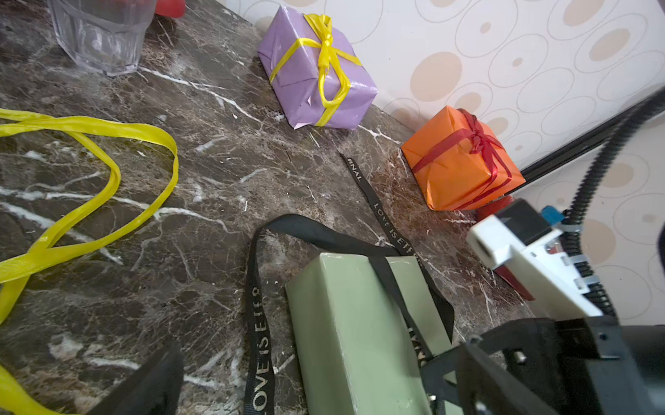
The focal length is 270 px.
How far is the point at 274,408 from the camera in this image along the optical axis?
21.2 centimetres

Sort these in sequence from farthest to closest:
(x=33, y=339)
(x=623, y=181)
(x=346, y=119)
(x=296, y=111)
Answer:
(x=623, y=181)
(x=346, y=119)
(x=296, y=111)
(x=33, y=339)

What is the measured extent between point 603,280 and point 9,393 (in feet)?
3.01

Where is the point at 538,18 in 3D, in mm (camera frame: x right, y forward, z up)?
(372, 520, 322)

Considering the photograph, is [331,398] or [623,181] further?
[623,181]

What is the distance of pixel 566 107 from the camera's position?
67.0 centimetres

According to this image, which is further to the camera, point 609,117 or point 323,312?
point 609,117

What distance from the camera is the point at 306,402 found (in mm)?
226

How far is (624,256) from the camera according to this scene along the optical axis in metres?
0.62

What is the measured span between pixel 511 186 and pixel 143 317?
59.4 centimetres

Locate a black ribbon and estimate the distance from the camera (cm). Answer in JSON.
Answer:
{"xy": [260, 355], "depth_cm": 22.2}

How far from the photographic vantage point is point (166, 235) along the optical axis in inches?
8.73

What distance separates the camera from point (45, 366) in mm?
150

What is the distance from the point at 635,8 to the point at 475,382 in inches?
29.38

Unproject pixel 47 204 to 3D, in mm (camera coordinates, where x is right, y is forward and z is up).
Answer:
(-202, 183, 2)

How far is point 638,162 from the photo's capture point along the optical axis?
653mm

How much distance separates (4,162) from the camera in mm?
179

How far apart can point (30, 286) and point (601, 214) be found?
0.96 m
